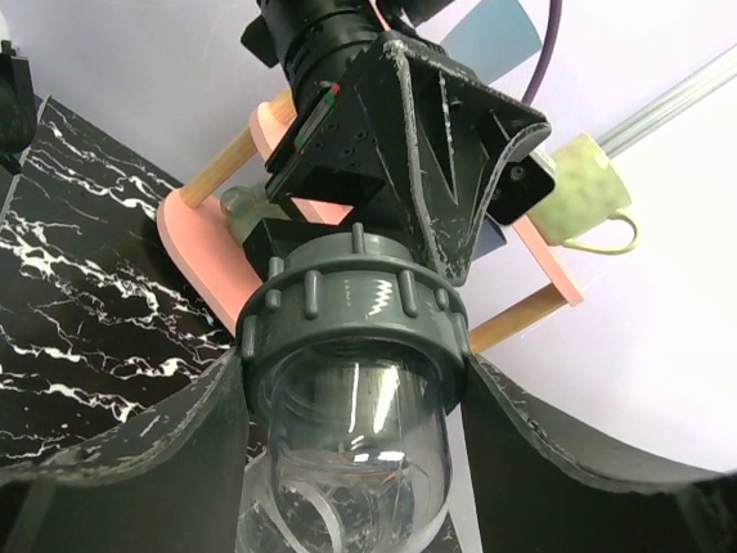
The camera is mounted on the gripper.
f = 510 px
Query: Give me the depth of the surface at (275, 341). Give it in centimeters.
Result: The surface at (275, 341) lies at roughly 12.1 cm from the camera.
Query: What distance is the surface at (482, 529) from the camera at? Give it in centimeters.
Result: Looking through the camera, the surface at (482, 529) is about 11.5 cm away.
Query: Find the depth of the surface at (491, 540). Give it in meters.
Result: Along the camera's viewing axis, the surface at (491, 540) is 0.107 m out.
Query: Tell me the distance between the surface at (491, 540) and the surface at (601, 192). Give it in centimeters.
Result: Going straight from the surface at (491, 540) to the surface at (601, 192) covers 43.9 cm.
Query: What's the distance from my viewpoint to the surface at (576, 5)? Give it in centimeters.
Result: Measured from the camera, the surface at (576, 5) is 72.9 cm away.
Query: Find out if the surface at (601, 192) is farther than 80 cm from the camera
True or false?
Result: false
